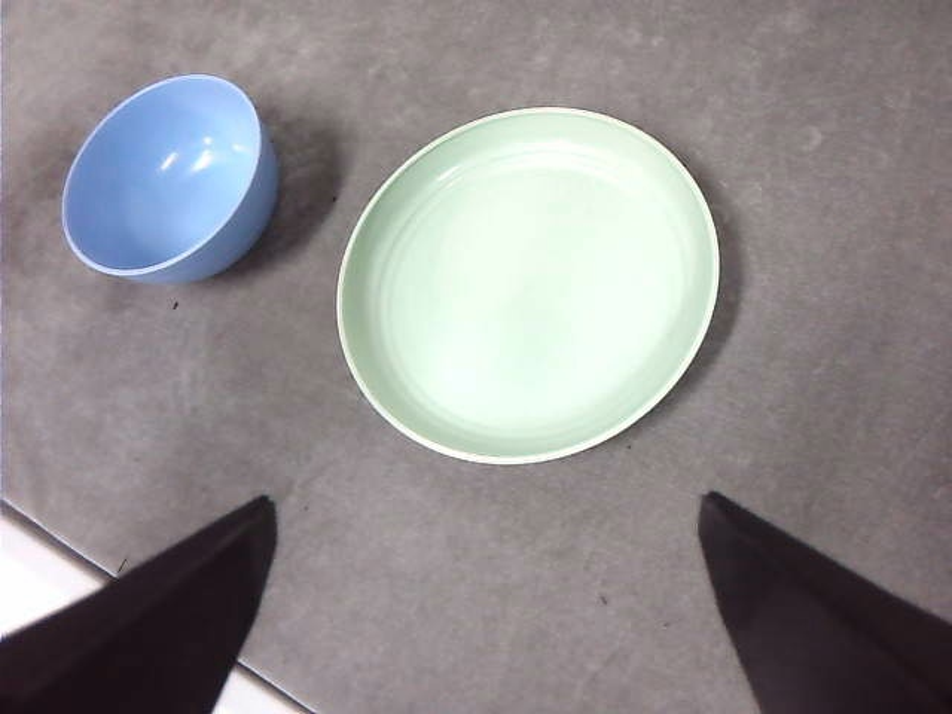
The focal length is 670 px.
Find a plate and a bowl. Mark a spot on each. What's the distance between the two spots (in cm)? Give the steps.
Plate: pixel (527, 286), depth ~ 36.6 cm
Bowl: pixel (170, 192), depth ~ 44.9 cm
Offset across the image ~ 24.3 cm
Depth offset = 44.9 - 36.6 = 8.3 cm
Straight-line distance = sqrt(offset across the image**2 + depth offset**2) = sqrt(24.3**2 + 8.3**2) = 25.7 cm
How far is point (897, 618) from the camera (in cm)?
7.9
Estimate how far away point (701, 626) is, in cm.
29.4
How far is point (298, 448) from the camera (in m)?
0.374
